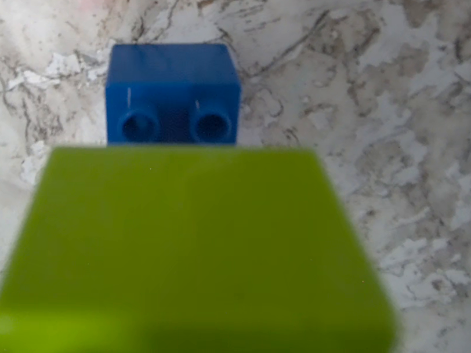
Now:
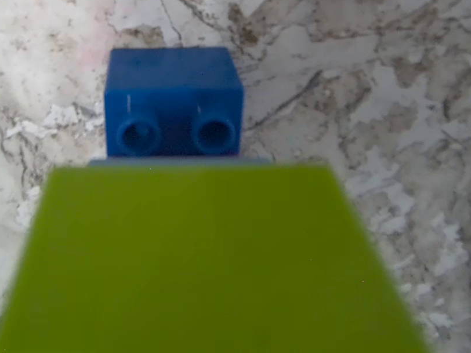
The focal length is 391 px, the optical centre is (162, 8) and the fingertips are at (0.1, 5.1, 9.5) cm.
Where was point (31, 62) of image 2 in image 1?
[30, 8]
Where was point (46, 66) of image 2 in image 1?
[46, 12]
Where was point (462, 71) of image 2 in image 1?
out of view
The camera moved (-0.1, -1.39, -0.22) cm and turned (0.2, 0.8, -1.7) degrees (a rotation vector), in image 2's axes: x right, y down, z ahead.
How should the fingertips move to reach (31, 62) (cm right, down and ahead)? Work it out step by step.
Same point in image 1: (30, 8)
Lens distortion: small
Without the rotation = (30, 8) rotated by (-0.2, -0.8, 1.7) degrees = (24, 5)
Parallax in y = 5 - 62 = -57 px
Pixels from centre = 5 - 8 = -3 px
Depth = (focal length × move down - pixels from centre × move ahead) / parallax = (391 × (-1.39) - (-3) × (-0.22)) / (-57) = (-543.49 - 0.66) / (-57) = -544.15 / (-57) = 9.5 cm
Right of the camera = (x - centre x) × depth / focal length = (31 - 162) × 9.5 / 391 = -3.2 cm
Down from the camera = (y - centre y) × depth / focal length = (62 - 8) × 9.5 / 391 = 1.3 cm
Offset = (right, down, depth) - fingertips = (-3.2, 1.3, 9.5) - (0.1, 5.1, 9.5) = (-3.3, -3.8, 0.0) cm
Would the fingertips close on that exact spot? no
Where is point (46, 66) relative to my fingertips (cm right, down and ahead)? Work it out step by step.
Same point in image 1: (46, 12)
Lens distortion: small
Without the rotation = (46, 12) rotated by (-0.2, -0.8, 1.7) degrees = (40, 10)
Parallax in y = 10 - 66 = -56 px
Pixels from centre = 10 - 8 = 2 px
Depth = (focal length × move down - pixels from centre × move ahead) / parallax = (391 × (-1.39) - 2 × (-0.22)) / (-56) = (-543.49 - (-0.44)) / (-56) = -543.05 / (-56) = 9.7 cm
Right of the camera = (x - centre x) × depth / focal length = (46 - 162) × 9.7 / 391 = -2.9 cm
Down from the camera = (y - centre y) × depth / focal length = (66 - 8) × 9.7 / 391 = 1.4 cm
Offset = (right, down, depth) - fingertips = (-2.9, 1.4, 9.7) - (0.1, 5.1, 9.5) = (-3.0, -3.7, 0.2) cm
Would the fingertips close on that exact spot? no
